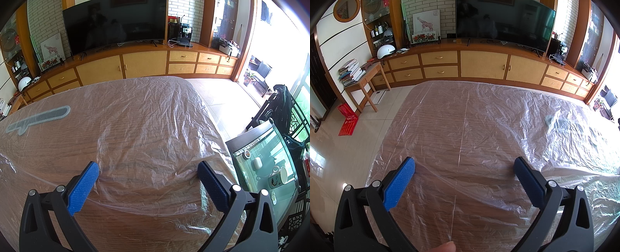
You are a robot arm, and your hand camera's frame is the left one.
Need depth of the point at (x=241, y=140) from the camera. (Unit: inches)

Estimated at 17.3 in.

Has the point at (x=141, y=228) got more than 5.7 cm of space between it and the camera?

yes

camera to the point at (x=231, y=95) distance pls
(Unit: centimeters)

Its depth is about 146.9 cm.

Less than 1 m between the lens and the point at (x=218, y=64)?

no

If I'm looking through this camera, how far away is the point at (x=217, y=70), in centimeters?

It's roughly 159.7 cm from the lens.

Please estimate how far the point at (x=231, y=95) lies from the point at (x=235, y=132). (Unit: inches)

30.0 in or so.

